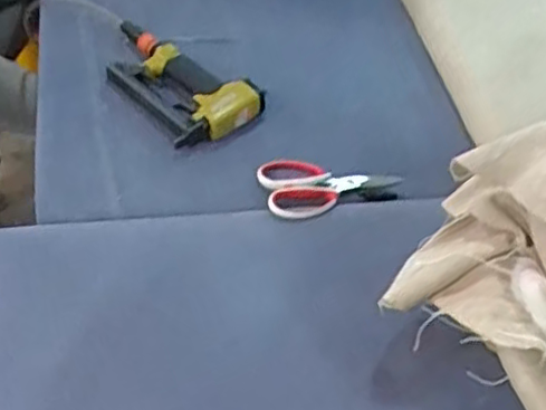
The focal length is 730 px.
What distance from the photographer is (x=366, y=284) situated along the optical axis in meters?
0.818

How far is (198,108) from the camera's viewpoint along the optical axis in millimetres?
942

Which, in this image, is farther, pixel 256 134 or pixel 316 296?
pixel 256 134

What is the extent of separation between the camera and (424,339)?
779 mm

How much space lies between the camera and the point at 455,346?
2.565ft

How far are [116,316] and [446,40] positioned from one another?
24.48 inches

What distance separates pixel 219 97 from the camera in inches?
37.73

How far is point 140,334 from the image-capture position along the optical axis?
2.547 feet

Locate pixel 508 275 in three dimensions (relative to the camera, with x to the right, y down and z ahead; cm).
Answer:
(21.9, 6.5, 68.6)

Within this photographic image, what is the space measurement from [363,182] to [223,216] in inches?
7.49

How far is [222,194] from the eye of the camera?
891 millimetres

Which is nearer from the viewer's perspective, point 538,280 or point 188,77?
point 538,280

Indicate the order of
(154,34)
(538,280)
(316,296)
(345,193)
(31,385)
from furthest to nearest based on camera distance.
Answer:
(154,34), (345,193), (316,296), (31,385), (538,280)

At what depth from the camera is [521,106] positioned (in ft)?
3.147

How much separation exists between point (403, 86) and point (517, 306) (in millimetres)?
460

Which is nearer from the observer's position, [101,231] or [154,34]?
[101,231]

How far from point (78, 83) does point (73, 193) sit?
0.249 m

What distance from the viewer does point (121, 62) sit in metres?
1.072

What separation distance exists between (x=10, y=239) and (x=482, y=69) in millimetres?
656

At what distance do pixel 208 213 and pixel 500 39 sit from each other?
484mm

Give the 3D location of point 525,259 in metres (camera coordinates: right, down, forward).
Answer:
(0.230, 0.050, 0.675)

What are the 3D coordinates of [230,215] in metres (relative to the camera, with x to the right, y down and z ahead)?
(-0.051, 0.012, 0.877)

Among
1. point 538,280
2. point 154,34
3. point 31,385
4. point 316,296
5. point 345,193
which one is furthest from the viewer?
point 154,34
